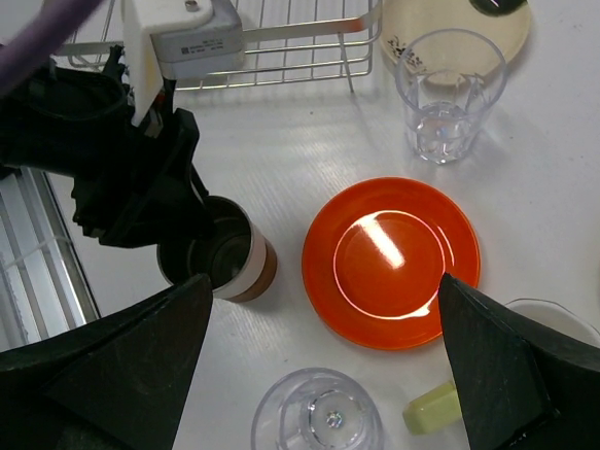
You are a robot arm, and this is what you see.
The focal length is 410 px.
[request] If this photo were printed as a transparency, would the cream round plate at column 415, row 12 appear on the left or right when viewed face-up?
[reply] right
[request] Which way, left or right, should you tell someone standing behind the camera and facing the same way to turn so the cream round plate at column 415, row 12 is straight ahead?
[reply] right
